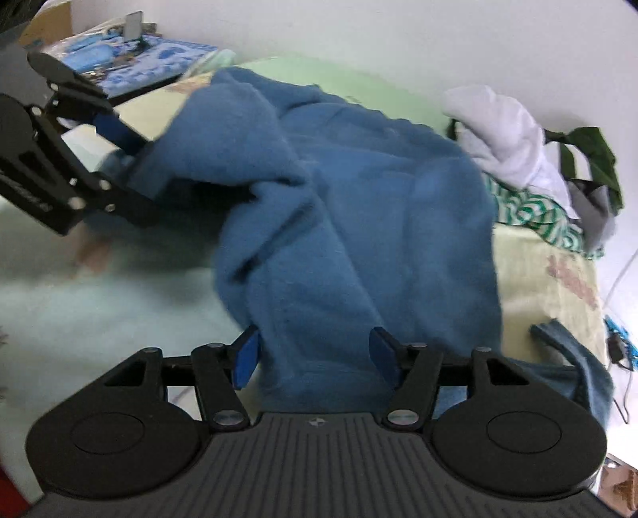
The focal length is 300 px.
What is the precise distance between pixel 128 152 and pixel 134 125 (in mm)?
161

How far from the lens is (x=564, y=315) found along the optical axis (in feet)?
0.850

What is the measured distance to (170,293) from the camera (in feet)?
0.574

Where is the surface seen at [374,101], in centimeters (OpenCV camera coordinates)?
(9.7, -28.9, 47.9)

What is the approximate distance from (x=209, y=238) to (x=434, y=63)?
0.572 metres

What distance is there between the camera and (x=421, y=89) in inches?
21.02

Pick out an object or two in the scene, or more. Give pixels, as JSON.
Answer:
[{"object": "garment", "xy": [351, 223]}]

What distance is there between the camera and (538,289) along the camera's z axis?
0.272m

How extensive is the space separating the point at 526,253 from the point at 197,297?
364 mm

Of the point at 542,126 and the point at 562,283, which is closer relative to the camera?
the point at 562,283

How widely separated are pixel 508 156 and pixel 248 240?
0.381 meters

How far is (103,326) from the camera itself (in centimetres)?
14.7

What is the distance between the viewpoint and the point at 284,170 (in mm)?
165

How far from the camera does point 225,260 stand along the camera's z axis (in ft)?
0.494

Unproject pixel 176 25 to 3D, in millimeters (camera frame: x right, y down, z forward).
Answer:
(-472, -763, 645)

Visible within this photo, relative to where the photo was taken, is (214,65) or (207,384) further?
(214,65)

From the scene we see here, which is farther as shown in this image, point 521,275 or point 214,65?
point 214,65

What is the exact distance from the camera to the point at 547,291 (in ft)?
0.904
